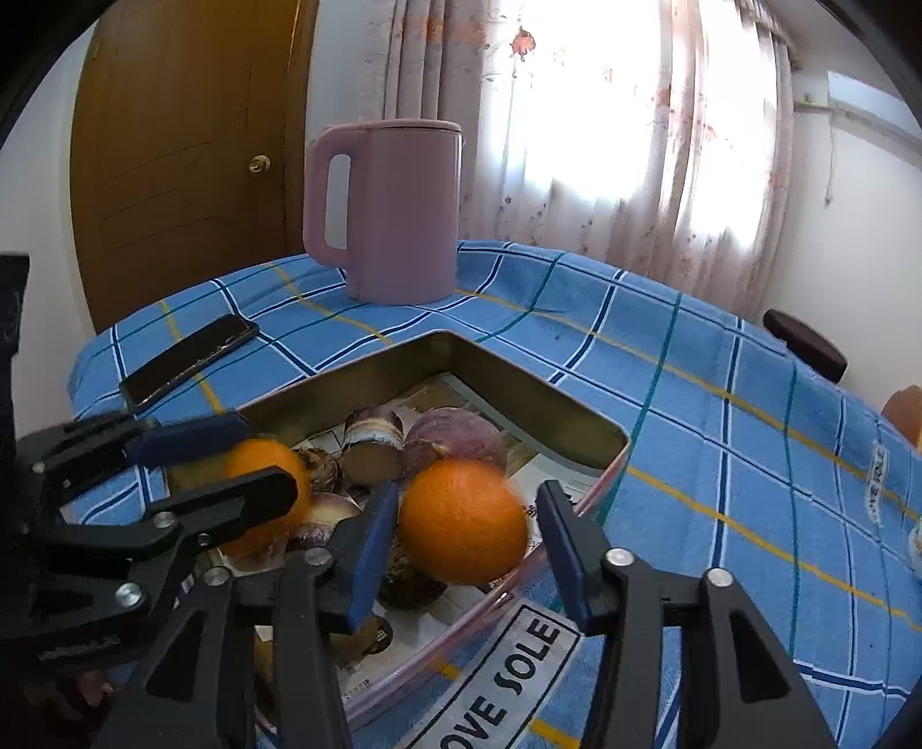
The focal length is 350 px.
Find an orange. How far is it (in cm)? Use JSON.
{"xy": [462, 529], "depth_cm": 9.6}
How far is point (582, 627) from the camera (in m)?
0.062
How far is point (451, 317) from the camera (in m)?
0.361
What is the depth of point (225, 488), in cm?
8.5
